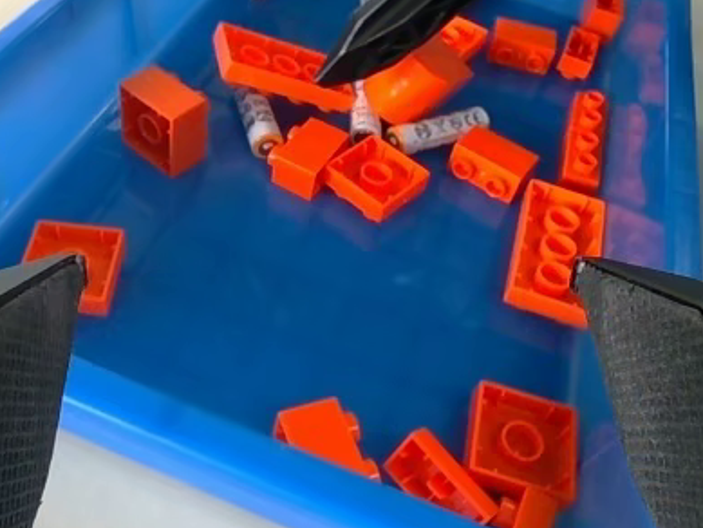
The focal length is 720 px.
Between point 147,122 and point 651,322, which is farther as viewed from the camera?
point 147,122

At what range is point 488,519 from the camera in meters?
0.20

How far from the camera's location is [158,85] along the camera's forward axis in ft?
0.84

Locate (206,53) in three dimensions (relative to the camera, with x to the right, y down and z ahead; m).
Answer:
(-0.066, -0.097, 0.319)

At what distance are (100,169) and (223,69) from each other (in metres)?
0.06

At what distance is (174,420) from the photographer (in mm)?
153

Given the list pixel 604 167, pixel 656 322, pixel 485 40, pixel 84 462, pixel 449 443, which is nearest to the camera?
pixel 656 322

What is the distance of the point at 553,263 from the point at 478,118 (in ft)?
0.25

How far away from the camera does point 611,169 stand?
294 mm

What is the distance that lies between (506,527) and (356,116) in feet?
0.54

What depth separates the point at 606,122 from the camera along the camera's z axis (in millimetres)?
325

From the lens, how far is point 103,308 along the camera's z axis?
0.708 feet

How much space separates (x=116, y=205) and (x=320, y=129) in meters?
0.08

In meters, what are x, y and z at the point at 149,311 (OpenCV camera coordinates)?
(-0.066, 0.016, 0.229)

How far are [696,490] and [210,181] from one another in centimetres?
21.6

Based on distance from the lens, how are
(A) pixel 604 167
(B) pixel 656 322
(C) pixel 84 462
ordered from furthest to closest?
(A) pixel 604 167
(C) pixel 84 462
(B) pixel 656 322

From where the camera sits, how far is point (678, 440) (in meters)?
0.08

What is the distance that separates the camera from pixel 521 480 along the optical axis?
208 millimetres

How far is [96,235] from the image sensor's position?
22.9 centimetres

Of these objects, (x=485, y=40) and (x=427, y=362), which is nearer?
(x=427, y=362)

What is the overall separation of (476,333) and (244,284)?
0.262 ft

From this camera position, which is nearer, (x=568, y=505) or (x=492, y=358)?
(x=568, y=505)

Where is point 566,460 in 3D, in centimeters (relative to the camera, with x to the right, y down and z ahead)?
(6.0, 5.5, 21.2)
